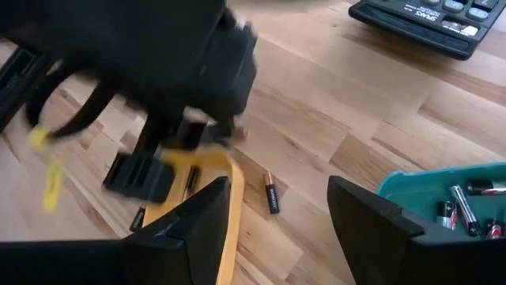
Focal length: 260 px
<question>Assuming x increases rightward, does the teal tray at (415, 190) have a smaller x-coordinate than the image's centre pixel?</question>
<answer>No.</answer>
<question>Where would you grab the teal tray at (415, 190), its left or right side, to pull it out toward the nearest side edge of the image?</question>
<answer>Right.</answer>
